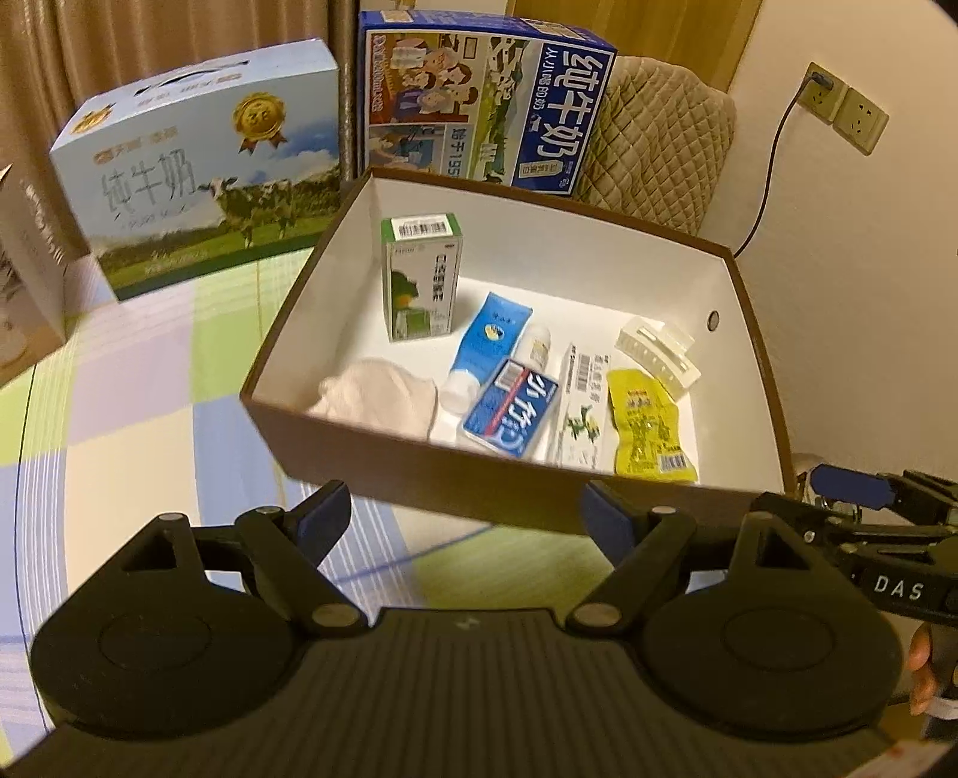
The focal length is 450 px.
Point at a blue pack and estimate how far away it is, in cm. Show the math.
Position in the image: (507, 417)
Edge pixels: (480, 393), (543, 425)
Size in pixels = sqrt((543 - 480)^2 + (425 - 393)^2) = 71 px
True size: about 5.2 cm
Depth = focal length * true size / size in pixels = 450 * 5.2 / 71 = 33.0 cm
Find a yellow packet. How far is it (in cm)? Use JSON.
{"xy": [643, 412], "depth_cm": 36.1}
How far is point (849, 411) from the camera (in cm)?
60.5
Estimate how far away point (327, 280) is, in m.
0.322
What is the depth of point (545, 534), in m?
0.315
